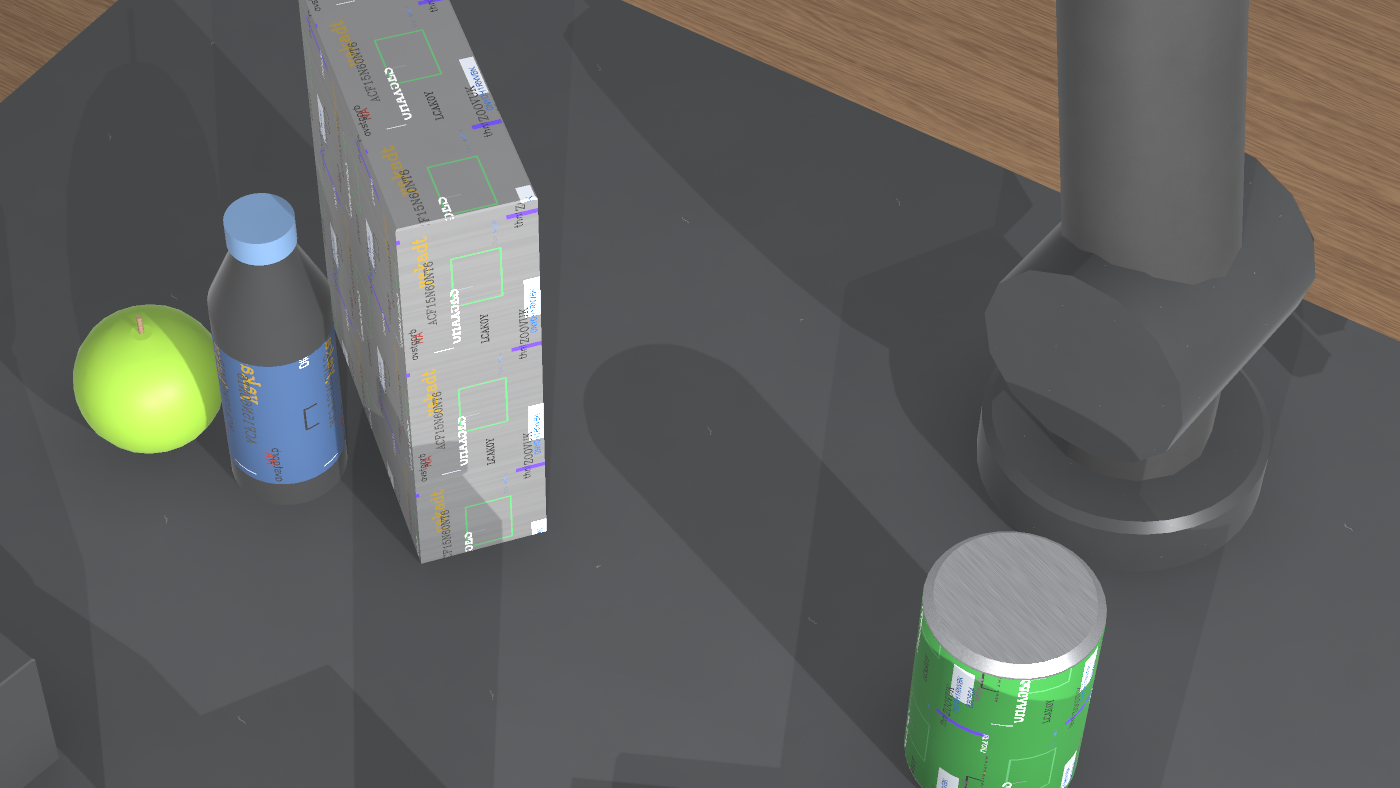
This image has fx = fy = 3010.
The bottle located at (276, 357) appears at a camera distance of 129 centimeters.
The actual distance between the can located at (1003, 664) and the spot at (33, 476) is close to 47 centimeters.
The depth of the spot at (1174, 430) is 127 centimeters.
